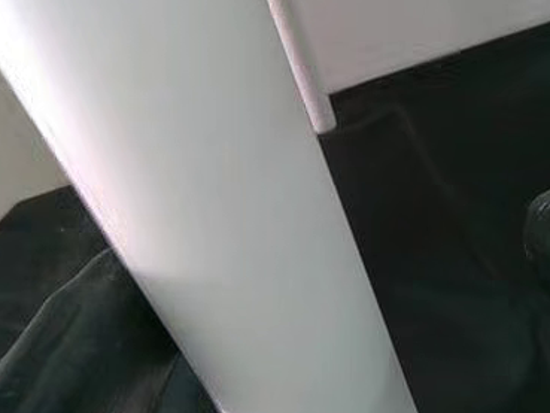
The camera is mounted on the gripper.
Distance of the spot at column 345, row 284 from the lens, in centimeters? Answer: 8.3 cm
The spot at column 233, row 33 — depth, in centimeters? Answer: 6.6 cm
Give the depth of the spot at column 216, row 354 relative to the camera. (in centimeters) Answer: 8.1 cm
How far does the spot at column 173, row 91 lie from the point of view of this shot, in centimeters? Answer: 6.4 cm
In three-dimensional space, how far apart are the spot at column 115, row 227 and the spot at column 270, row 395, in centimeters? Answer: 3.2 cm
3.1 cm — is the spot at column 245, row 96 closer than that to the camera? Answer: no
